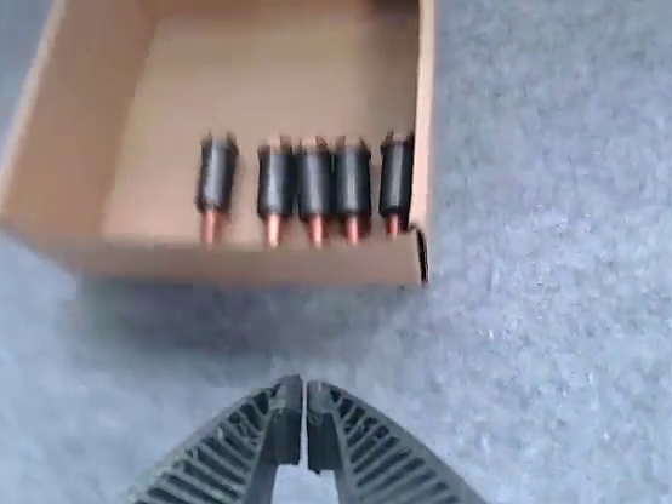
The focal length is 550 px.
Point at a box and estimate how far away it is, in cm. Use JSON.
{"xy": [134, 78], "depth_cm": 31.4}
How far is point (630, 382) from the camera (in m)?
0.233
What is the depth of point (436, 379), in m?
0.244
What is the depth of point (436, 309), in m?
0.256
